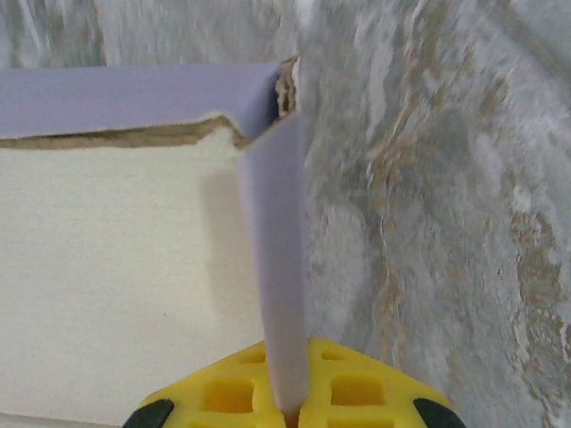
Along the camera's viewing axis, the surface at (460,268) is 22.1 cm out.
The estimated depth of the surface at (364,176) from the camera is 22.9 cm.
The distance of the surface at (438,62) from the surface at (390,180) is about 8.7 cm.
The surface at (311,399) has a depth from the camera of 6.3 cm.
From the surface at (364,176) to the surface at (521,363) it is 14.4 cm.
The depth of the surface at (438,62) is 24.1 cm.
